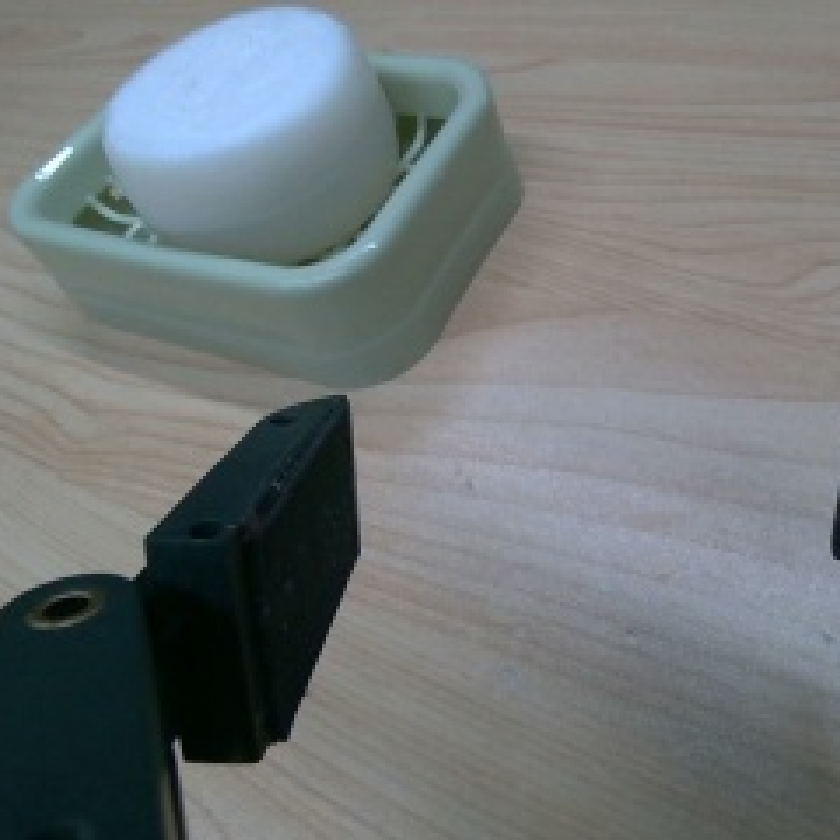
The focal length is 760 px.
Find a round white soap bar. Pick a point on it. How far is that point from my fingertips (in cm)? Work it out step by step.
Where the fingertips would meet: pixel (593, 478), depth ≈ 11.2 cm
Round white soap bar: pixel (250, 124), depth ≈ 16.3 cm
Forward = object depth − fingertip depth = 16.3 − 11.2 = 5.1 cm
Right of the fingertips ≈ -7.0 cm
Down from the fingertips ≈ -7.2 cm
Distance = √(forward² + right² + down²) = √(5.1² + (-7.0)² + (-7.2)²) = 11.3 cm
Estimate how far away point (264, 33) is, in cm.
18.2
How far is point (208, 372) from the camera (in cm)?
19.5
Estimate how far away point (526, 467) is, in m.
0.160
